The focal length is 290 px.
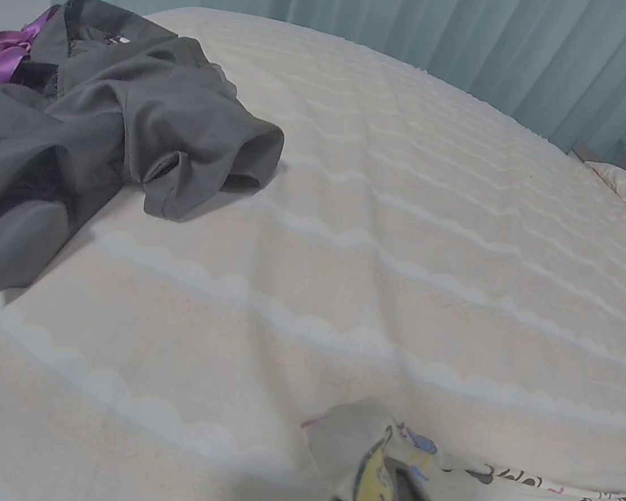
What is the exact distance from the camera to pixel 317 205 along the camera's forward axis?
0.761ft

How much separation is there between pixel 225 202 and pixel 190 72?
0.119 metres

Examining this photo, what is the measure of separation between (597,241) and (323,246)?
19.48 inches

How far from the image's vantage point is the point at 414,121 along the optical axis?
1.414ft

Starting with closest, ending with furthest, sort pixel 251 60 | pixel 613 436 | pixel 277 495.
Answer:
pixel 277 495 → pixel 613 436 → pixel 251 60

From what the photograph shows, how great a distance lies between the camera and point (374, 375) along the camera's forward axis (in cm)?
14.2

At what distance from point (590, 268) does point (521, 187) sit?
165mm

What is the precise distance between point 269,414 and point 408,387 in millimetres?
75

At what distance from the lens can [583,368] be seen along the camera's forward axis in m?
0.170

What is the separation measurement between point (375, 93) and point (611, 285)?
48.5 centimetres

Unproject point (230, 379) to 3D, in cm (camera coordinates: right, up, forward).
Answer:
(-4.2, -6.0, 13.2)

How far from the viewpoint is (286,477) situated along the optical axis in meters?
0.103

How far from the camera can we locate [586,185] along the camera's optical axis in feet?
1.929

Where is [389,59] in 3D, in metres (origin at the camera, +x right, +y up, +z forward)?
(0.195, 0.572, 0.789)

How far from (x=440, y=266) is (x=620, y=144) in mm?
1617

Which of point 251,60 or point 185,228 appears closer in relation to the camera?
point 185,228

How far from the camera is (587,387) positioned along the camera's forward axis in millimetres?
156

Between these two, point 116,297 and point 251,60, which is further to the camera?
point 251,60

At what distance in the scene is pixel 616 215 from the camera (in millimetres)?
518

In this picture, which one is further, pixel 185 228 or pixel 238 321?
pixel 185 228

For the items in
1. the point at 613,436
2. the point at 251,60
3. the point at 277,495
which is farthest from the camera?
the point at 251,60

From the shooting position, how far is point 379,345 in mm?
155

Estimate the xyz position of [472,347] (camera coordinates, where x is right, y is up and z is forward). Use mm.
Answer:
(105, -62, 167)
